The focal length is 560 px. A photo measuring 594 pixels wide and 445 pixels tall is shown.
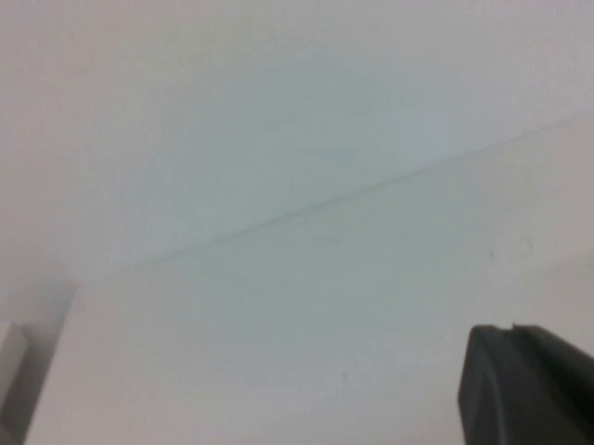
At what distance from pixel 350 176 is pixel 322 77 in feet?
0.36

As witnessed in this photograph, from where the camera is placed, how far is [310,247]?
534mm

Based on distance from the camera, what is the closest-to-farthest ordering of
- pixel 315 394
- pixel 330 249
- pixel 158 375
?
pixel 315 394
pixel 158 375
pixel 330 249

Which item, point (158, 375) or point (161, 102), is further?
point (161, 102)

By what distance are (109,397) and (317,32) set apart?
0.36m

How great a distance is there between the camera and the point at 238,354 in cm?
42.8

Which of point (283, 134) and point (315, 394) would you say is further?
point (283, 134)

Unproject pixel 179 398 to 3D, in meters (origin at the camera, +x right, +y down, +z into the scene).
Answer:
(-0.085, 0.122, 0.405)

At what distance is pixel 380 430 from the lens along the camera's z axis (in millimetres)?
327

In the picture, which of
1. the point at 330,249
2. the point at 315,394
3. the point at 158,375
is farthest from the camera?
the point at 330,249

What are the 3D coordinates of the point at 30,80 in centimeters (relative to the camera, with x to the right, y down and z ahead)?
(-23.3, -12.9, 49.4)

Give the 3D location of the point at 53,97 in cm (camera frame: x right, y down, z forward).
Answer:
(-21.8, -11.6, 50.4)

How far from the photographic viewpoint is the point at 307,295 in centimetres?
46.8

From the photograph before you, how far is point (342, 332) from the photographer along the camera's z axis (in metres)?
0.41

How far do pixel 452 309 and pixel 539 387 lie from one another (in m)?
0.32

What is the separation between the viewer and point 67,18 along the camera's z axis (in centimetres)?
47.5

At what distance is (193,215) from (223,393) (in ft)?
0.77

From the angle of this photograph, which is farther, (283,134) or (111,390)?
(283,134)

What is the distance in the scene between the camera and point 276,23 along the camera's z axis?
19.92 inches

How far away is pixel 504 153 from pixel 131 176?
0.37 meters

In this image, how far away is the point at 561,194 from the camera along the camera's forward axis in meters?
0.48

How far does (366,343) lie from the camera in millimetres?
395
